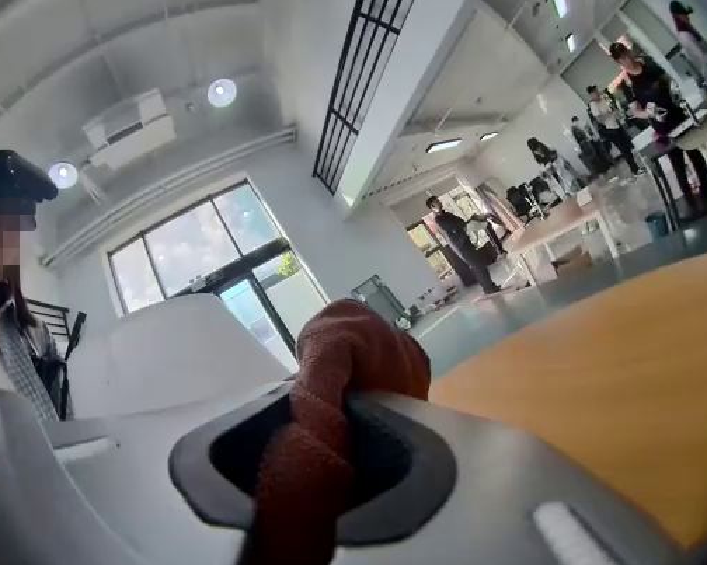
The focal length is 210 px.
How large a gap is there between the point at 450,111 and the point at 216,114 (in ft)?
15.279

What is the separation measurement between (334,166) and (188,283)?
142.95 inches

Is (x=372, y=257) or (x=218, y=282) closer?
(x=218, y=282)

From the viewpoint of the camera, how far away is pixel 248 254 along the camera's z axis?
12.330 feet

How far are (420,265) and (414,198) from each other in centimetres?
194.5

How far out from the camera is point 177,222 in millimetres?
3454

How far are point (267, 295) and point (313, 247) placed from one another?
1.265 m

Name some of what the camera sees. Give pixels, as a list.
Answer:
- shade (184, 349)
- cloth (342, 362)

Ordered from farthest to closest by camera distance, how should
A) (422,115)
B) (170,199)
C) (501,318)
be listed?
1. (170,199)
2. (422,115)
3. (501,318)

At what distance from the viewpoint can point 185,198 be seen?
11.096ft

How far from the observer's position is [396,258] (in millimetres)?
4406

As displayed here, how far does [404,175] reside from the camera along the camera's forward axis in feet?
15.019

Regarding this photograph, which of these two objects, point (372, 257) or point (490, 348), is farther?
point (372, 257)

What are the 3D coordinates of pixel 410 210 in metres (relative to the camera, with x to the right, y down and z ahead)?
(1.436, -1.760, 5.134)

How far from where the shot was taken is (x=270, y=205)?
3886 mm

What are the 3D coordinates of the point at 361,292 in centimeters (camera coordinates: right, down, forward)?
(14.4, 17.9, 388.6)

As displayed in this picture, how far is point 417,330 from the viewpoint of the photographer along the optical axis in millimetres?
3348

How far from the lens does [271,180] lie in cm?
399.7
